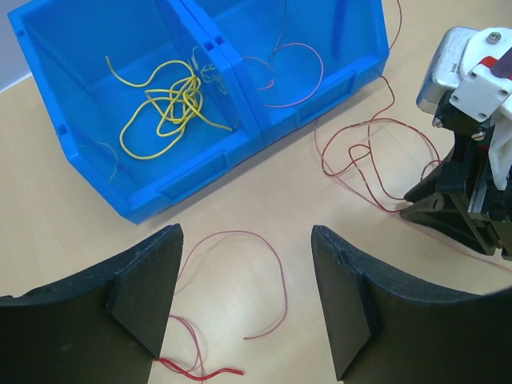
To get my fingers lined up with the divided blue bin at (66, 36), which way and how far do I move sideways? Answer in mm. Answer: Seen from the wrist camera, the divided blue bin at (66, 36) is offset from the fingertips by 209 mm to the left.
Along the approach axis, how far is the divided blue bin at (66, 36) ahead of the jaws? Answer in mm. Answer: Depth-wise, along the approach, the divided blue bin at (66, 36) lies in front of the fingers by 279 mm.
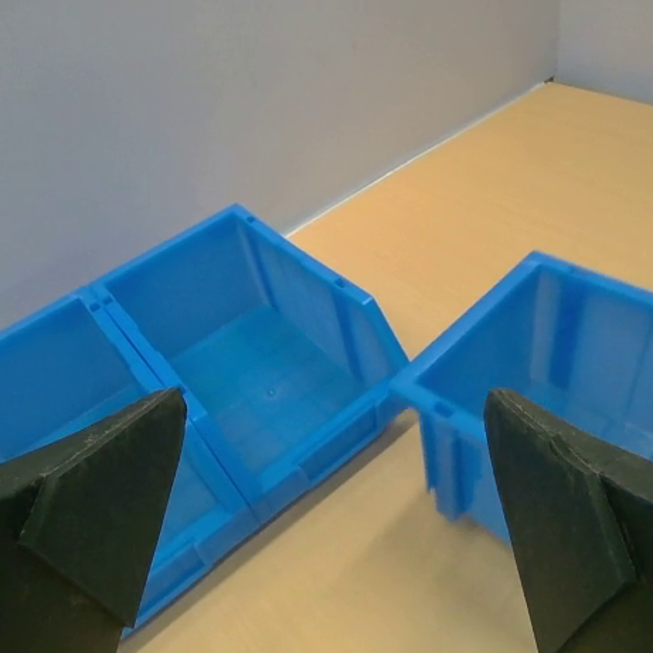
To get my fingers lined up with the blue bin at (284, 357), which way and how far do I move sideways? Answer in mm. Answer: Seen from the wrist camera, the blue bin at (284, 357) is offset from the fingertips by 60 mm to the left.
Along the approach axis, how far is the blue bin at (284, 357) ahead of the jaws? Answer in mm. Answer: Depth-wise, along the approach, the blue bin at (284, 357) lies in front of the fingers by 234 mm.
